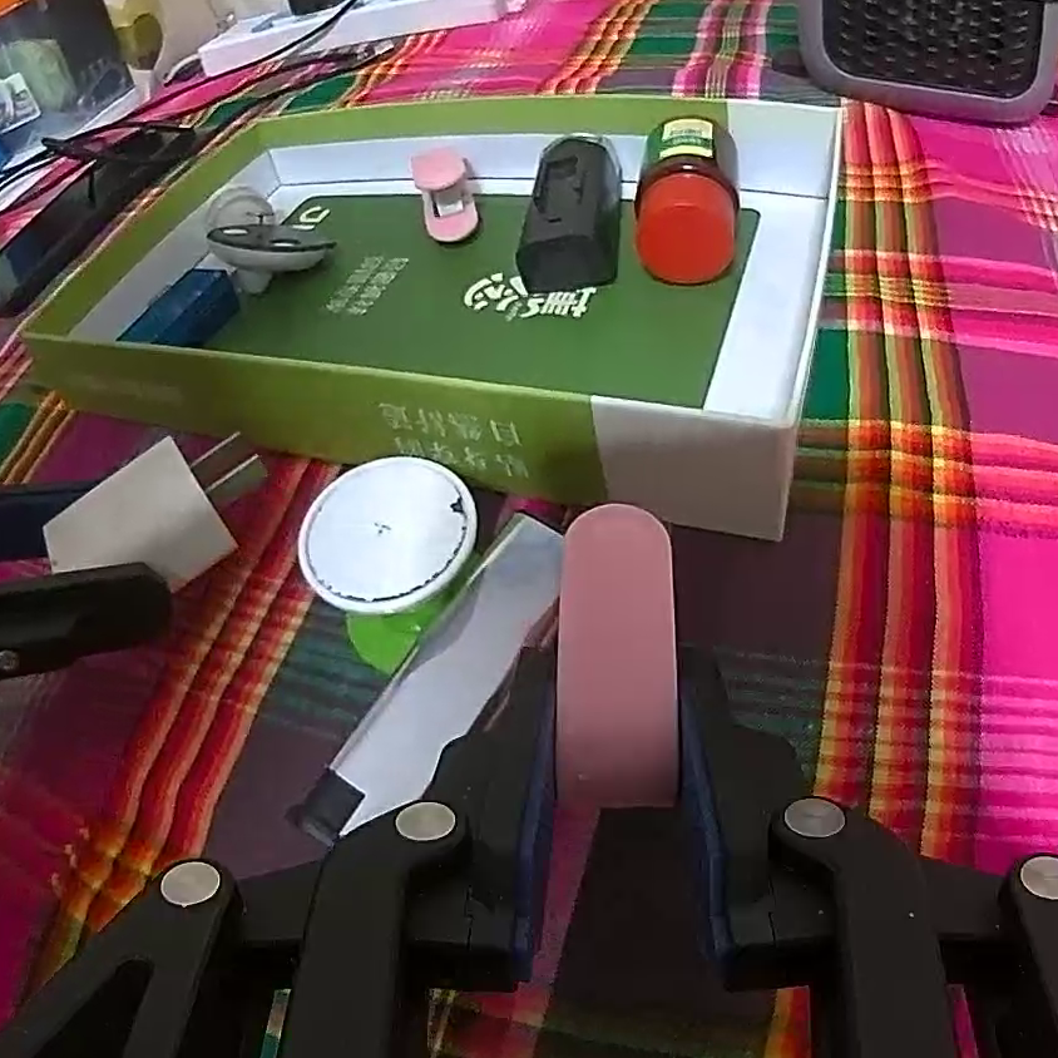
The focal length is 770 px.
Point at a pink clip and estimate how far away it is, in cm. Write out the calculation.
Location: (616, 653)
Edge pixels: (617, 504), (617, 809)
Span in the image = 809 - 504 = 305 px
Real span ≈ 4.8 cm
Distance = focal length · real span / span in the image = 770 · 4.8 / 305 = 12.1 cm
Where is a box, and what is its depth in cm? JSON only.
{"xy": [487, 415], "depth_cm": 15.5}
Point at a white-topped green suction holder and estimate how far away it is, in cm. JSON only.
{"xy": [389, 544], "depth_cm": 13.3}
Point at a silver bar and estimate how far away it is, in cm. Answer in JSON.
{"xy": [450, 677], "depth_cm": 13.3}
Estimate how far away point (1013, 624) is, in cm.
14.0
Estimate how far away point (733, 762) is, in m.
0.090
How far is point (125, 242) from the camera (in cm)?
23.5
